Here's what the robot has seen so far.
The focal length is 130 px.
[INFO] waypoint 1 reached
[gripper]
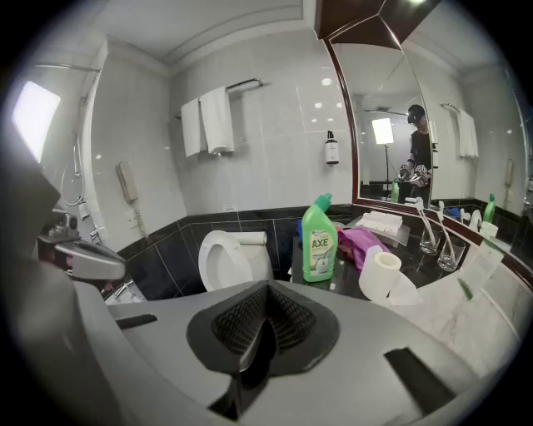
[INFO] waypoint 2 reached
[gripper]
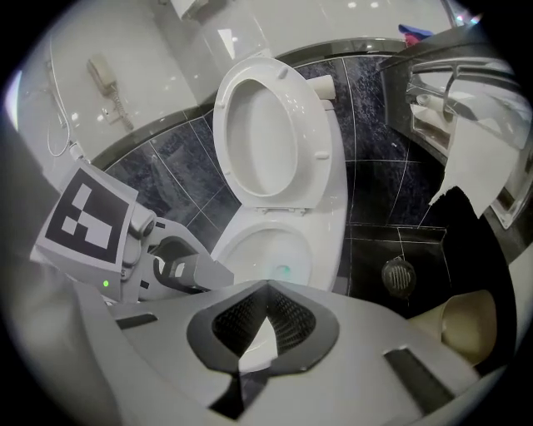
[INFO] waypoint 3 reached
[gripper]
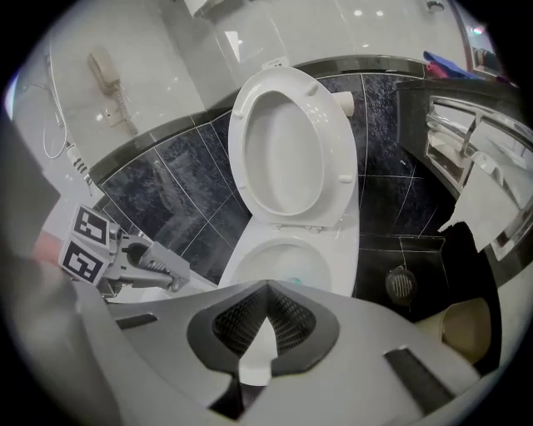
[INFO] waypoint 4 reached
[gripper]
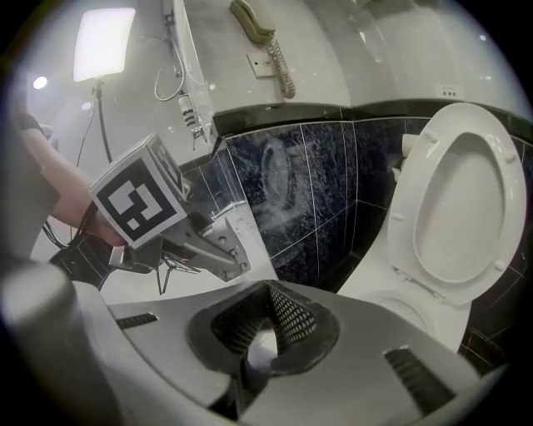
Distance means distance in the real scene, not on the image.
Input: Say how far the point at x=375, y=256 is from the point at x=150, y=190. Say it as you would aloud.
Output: fifty-six centimetres
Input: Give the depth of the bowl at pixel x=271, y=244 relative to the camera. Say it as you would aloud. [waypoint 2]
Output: fifty centimetres
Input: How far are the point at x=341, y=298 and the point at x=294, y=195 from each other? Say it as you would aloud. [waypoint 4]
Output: thirty-five centimetres
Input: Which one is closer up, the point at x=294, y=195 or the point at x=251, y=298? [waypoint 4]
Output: the point at x=251, y=298
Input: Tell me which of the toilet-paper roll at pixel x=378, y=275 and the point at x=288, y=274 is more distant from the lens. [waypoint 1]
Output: the point at x=288, y=274
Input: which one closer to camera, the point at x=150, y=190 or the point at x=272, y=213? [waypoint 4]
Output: the point at x=150, y=190
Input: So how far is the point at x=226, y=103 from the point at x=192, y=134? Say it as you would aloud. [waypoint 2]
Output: thirty-six centimetres
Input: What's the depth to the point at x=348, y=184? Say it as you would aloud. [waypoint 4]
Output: fifty-two centimetres
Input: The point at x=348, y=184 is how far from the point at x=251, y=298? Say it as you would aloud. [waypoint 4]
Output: sixty-three centimetres
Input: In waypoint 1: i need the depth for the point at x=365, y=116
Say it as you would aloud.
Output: forty-four centimetres
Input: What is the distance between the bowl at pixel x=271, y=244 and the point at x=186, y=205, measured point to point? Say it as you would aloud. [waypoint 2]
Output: forty-three centimetres
